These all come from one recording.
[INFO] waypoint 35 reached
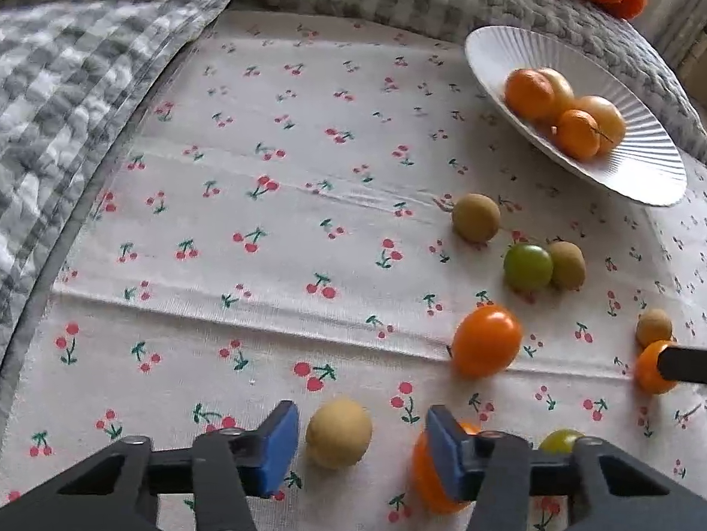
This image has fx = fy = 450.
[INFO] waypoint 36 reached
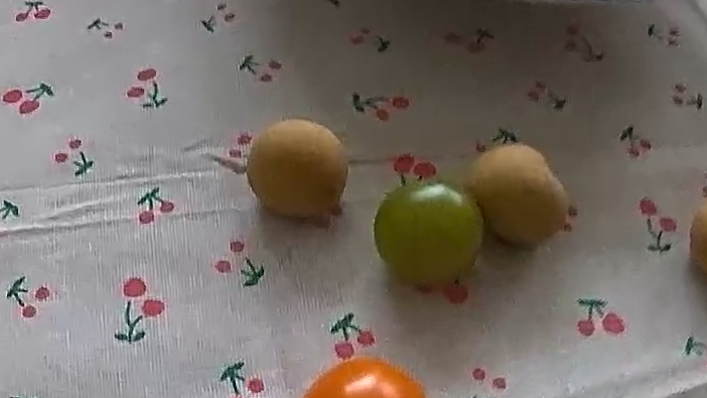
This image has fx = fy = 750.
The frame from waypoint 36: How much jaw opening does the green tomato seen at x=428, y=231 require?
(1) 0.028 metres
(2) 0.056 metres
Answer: 1
